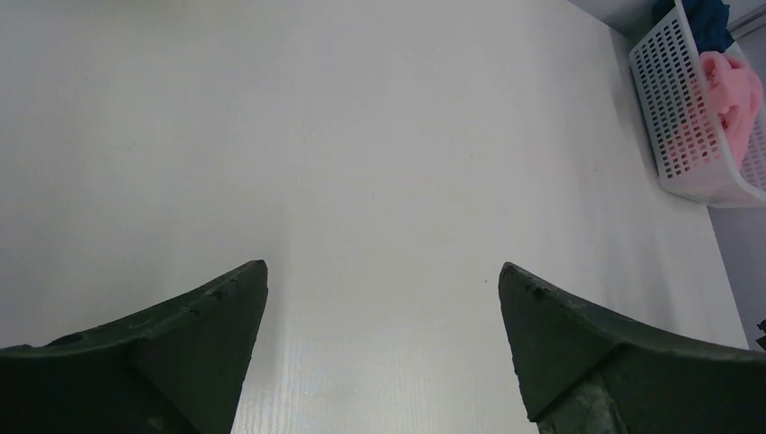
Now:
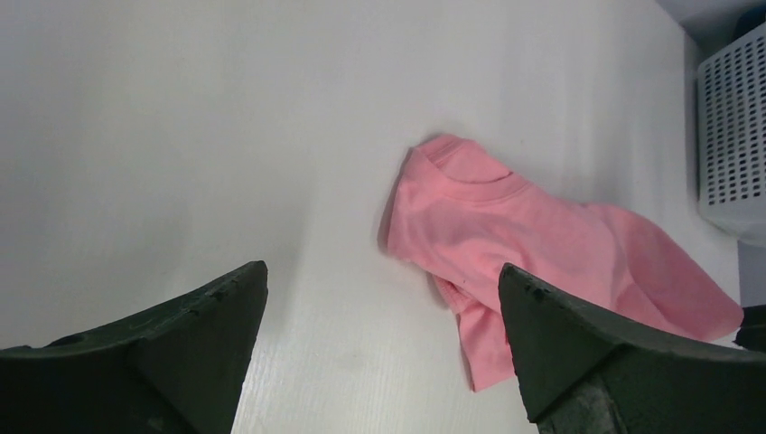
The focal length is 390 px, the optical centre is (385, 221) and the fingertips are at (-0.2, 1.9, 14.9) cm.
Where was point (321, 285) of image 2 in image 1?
[306, 319]
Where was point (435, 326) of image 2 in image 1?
[425, 346]
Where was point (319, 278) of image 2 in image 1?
[304, 313]
